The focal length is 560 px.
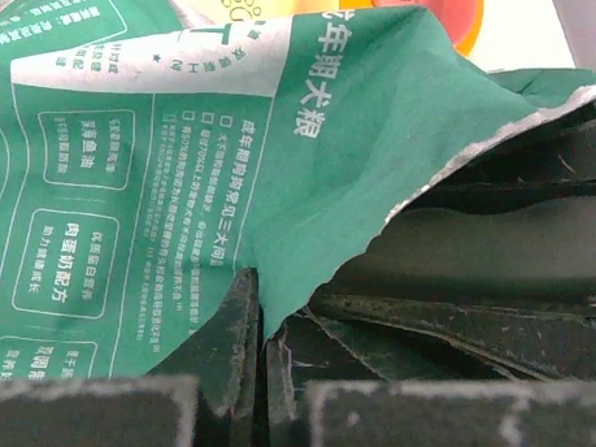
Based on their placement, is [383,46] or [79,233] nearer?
[383,46]

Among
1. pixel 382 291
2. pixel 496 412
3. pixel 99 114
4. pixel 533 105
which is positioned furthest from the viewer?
pixel 99 114

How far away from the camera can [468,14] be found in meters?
0.497

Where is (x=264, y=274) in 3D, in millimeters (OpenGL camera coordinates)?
(-8, -12, -130)

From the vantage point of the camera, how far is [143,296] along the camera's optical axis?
0.180 meters

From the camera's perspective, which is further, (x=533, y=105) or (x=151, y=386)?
(x=533, y=105)

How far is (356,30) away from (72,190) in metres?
0.103

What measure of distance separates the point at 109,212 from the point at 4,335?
0.052 metres

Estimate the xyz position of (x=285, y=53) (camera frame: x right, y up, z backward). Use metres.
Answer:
(-0.004, 0.046, -0.151)

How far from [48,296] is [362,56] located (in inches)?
4.92

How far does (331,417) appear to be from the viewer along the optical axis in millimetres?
34

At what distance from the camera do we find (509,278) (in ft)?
0.416

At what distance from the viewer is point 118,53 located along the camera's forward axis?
0.506 feet

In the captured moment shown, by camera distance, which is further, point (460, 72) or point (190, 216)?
point (190, 216)

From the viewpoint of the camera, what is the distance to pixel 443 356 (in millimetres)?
130

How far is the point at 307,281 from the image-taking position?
0.113 m

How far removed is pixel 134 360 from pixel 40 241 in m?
0.051

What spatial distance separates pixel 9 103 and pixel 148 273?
67mm

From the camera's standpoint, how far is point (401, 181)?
120mm

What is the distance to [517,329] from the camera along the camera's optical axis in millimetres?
117

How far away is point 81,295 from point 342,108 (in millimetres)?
104

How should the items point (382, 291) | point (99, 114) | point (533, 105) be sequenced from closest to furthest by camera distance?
point (533, 105) < point (382, 291) < point (99, 114)

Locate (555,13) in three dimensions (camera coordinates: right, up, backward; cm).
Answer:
(29.3, 24.0, -64.2)
